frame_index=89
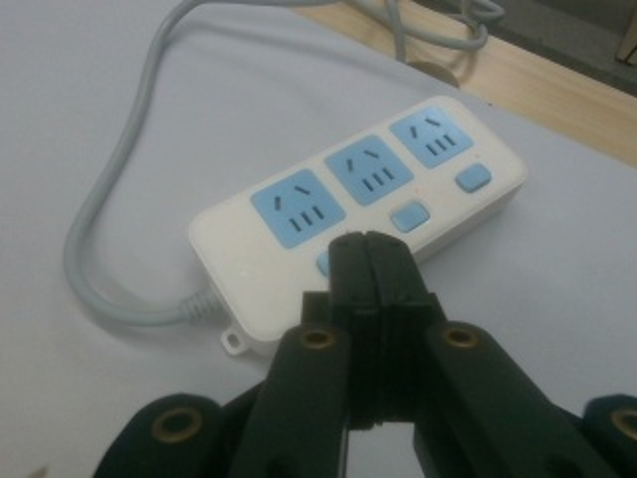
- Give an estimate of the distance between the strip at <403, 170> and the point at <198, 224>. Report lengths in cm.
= 10.3
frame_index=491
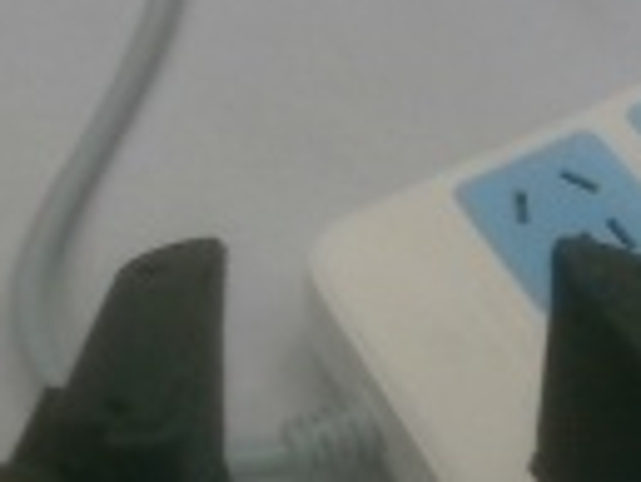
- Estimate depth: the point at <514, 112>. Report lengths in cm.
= 26.4
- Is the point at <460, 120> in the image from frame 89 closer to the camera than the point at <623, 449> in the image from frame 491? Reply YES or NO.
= NO.
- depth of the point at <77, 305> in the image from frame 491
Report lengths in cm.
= 23.3
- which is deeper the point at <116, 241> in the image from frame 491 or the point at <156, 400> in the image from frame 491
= point at <116, 241> in the image from frame 491
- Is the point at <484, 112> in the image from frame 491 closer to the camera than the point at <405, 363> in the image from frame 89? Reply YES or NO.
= NO.
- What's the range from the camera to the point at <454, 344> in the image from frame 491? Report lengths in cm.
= 19.4
